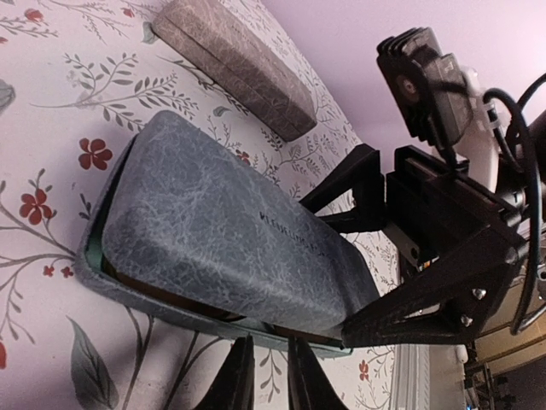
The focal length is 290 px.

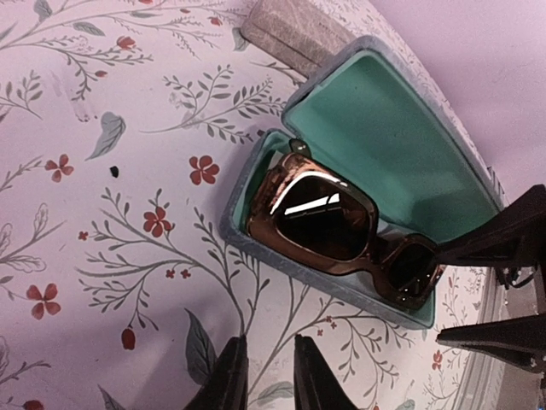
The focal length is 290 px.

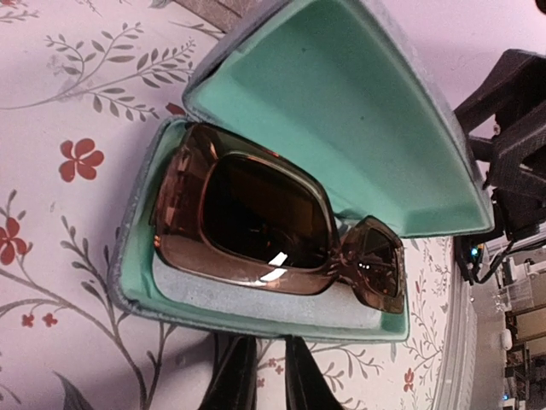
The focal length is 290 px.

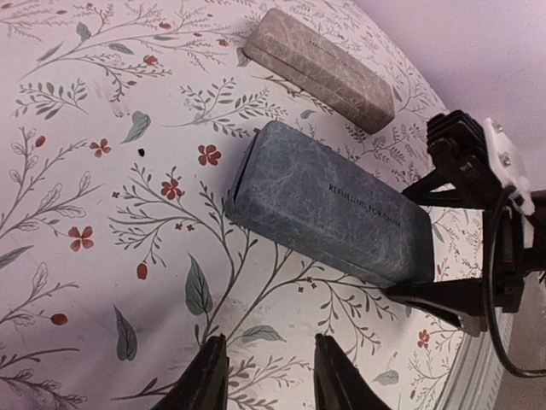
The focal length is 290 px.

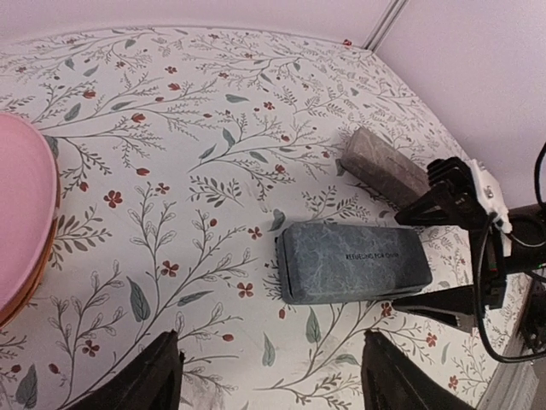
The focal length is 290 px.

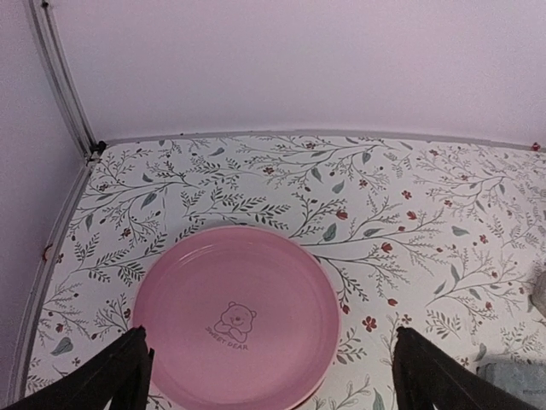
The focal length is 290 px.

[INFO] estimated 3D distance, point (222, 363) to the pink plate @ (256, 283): 90 millimeters
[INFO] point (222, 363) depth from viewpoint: 240 millimeters
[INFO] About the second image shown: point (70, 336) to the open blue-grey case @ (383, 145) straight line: 174 millimeters
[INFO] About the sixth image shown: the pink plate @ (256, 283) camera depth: 293 millimeters
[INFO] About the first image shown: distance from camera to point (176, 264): 66 millimeters
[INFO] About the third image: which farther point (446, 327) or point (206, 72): Point (446, 327)
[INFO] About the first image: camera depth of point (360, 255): 174 millimeters
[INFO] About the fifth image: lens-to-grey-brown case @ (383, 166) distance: 335 millimeters
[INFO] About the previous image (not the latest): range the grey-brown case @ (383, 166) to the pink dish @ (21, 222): 373 millimeters
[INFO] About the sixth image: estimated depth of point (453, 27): 364 millimeters
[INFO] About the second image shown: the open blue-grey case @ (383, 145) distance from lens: 153 millimeters
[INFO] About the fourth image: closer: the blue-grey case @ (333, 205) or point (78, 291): Point (78, 291)
